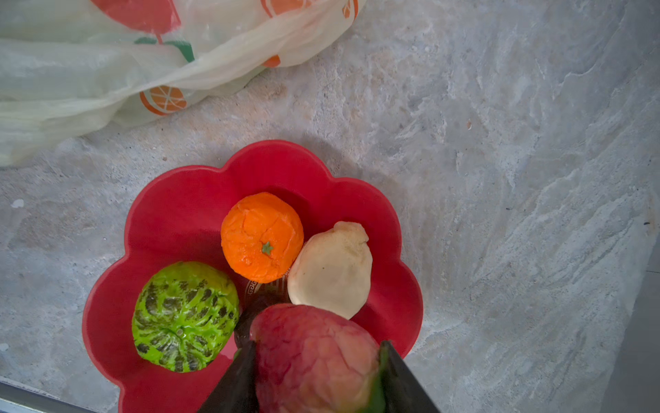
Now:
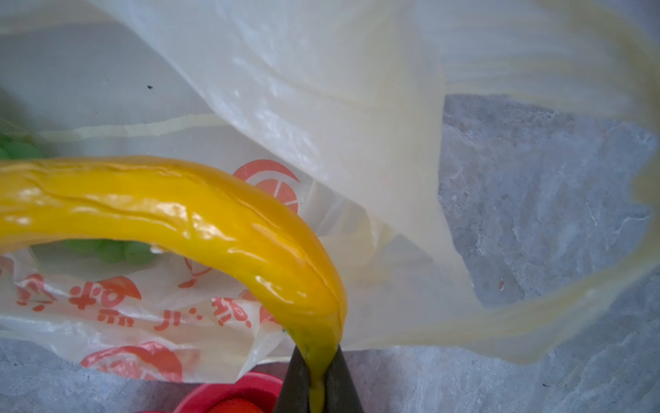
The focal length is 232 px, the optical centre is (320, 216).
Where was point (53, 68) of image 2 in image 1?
out of view
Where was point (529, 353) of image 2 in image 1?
[494, 182]
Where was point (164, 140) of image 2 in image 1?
out of view
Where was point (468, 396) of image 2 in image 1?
[446, 216]
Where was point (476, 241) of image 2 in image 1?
[447, 87]
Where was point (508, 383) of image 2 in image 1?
[479, 207]
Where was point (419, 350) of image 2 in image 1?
[404, 176]
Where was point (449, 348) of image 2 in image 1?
[429, 175]
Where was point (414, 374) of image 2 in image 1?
[401, 196]
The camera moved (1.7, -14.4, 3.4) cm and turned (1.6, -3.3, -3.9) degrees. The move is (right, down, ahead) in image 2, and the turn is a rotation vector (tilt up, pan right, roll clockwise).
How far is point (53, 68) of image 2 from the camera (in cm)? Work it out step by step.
In image 1: out of view, so can't triangulate
Depth by eye ~ 18.1 cm
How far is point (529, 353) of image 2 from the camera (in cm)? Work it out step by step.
In image 1: (494, 182)
Lens distortion: small, but non-square pixels can throw off triangulation
Depth by eye ~ 23.3 cm
